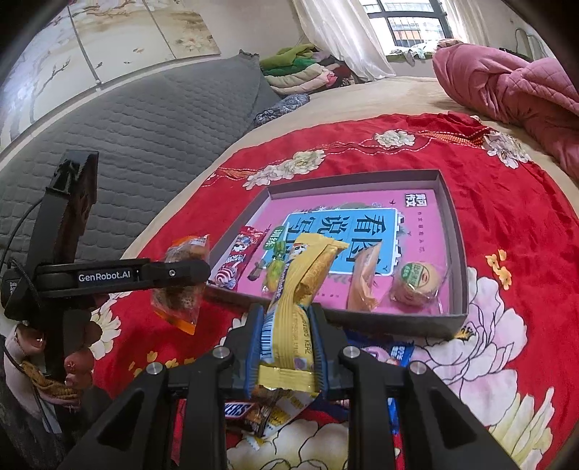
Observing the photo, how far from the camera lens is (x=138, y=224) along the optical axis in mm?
611

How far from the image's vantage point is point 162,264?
5.63 inches

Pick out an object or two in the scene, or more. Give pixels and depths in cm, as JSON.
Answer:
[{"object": "box lid", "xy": [458, 253], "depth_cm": 16.0}, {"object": "orange stick pack", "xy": [364, 282], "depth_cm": 17.2}, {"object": "yellow wafer bar", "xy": [293, 311], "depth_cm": 10.6}, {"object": "red candy packet", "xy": [237, 260], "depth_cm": 27.8}, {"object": "round cake", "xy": [416, 282], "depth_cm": 15.7}]

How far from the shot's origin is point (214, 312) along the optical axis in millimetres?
257

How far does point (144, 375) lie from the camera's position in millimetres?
57

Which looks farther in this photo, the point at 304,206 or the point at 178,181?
the point at 178,181

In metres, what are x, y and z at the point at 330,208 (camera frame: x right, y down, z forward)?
(0.064, -0.066, 0.320)

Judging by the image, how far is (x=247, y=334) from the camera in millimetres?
90

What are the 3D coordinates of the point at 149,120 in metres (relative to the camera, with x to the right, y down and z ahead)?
(-0.546, -0.526, 0.641)

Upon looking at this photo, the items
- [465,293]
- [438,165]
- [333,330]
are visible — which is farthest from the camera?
[438,165]

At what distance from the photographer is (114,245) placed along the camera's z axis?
533 millimetres

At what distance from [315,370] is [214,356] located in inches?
1.72

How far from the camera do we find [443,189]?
0.225 m

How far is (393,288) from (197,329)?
0.732 ft

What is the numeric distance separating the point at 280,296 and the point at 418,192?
0.877 ft

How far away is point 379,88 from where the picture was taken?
92.2cm

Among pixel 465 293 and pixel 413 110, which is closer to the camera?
pixel 465 293

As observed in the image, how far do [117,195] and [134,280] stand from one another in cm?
66.5
